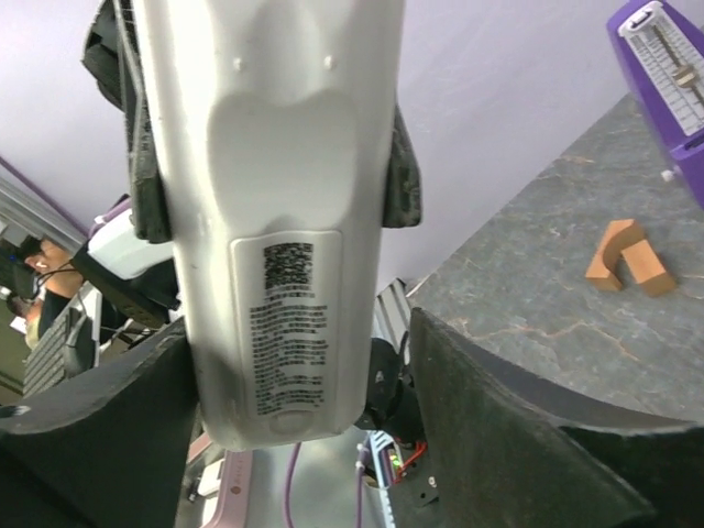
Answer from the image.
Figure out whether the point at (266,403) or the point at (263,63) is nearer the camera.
The point at (263,63)
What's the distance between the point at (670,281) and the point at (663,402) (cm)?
Approximately 11.7 centimetres
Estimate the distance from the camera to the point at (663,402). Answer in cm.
Approximately 41.5 centimetres
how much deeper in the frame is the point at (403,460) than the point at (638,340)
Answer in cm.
Approximately 10.9 centimetres
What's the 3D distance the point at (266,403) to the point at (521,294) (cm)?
Approximately 53.9 centimetres
